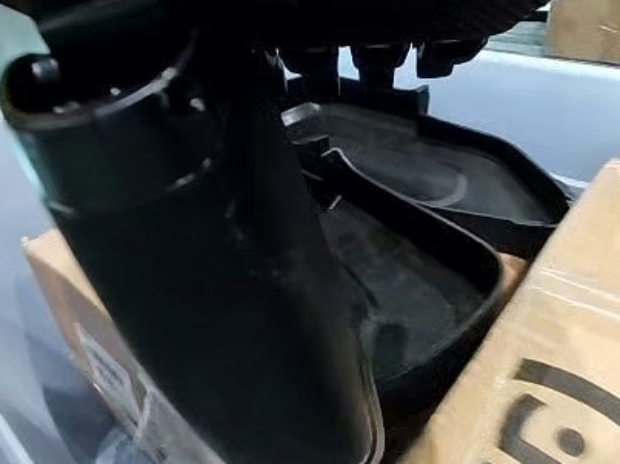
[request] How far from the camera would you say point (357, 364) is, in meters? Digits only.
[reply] 0.079
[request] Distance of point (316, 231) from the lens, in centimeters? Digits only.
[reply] 6.8
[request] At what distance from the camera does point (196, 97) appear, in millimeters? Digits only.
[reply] 52
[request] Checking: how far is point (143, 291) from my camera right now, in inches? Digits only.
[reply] 2.4
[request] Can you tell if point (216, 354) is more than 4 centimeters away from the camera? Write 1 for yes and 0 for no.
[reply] 1
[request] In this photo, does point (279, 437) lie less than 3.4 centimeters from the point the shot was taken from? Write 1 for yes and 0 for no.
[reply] 0
